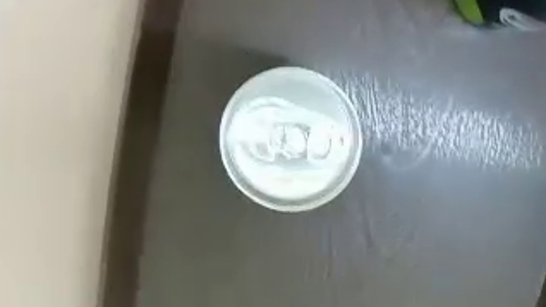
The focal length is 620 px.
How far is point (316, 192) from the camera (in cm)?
23.2
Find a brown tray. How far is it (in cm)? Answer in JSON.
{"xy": [364, 275], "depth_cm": 36.9}
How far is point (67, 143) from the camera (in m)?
0.333
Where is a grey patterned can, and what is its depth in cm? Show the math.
Location: (289, 139)
Opposite edges: (290, 67), (290, 211)
Span in pixels = 211 - 67 = 144 px
Physical span ≈ 5.3 cm
Depth = focal length * physical span / span in pixels = 620 * 5.3 / 144 = 22.8 cm
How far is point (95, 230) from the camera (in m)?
0.345
